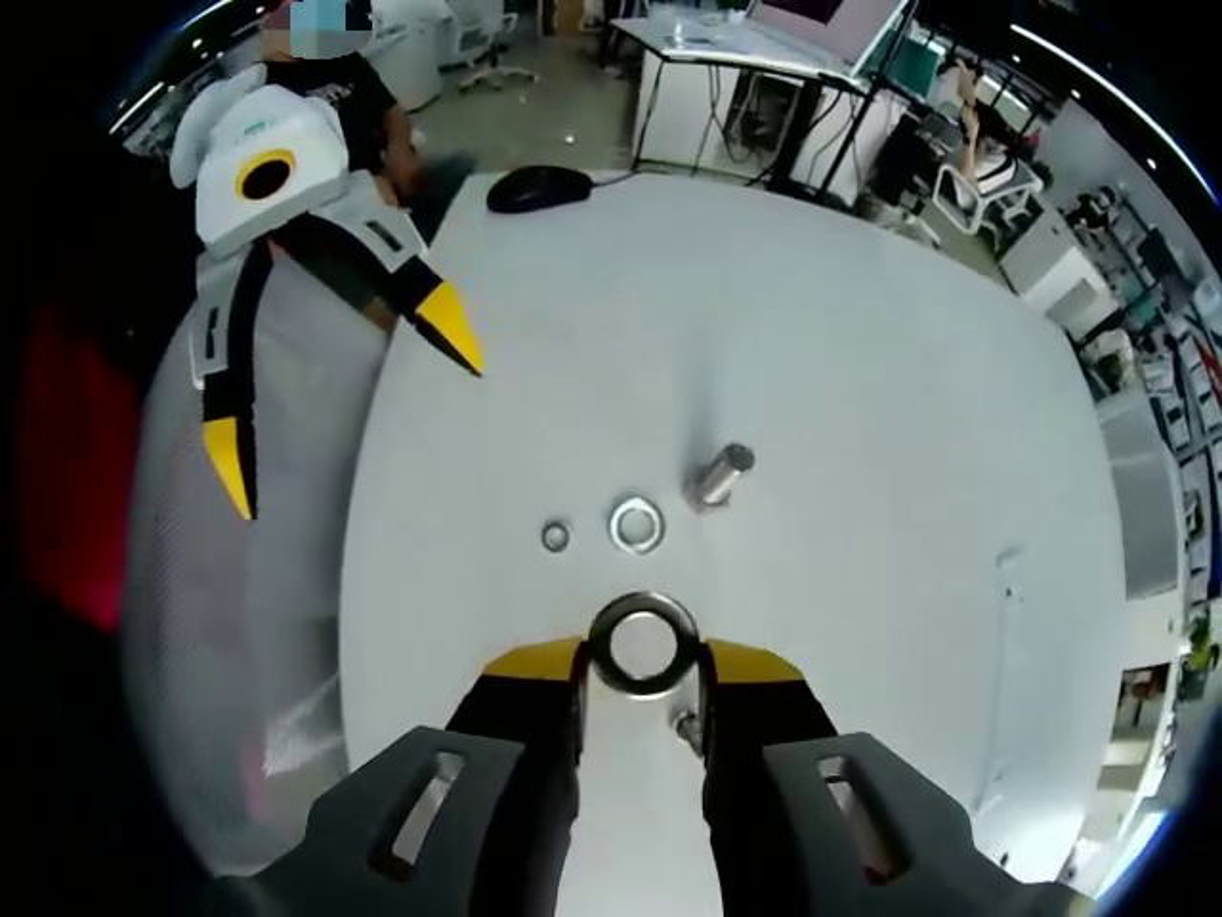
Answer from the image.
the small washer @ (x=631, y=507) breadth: 33mm
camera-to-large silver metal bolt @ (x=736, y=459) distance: 199mm
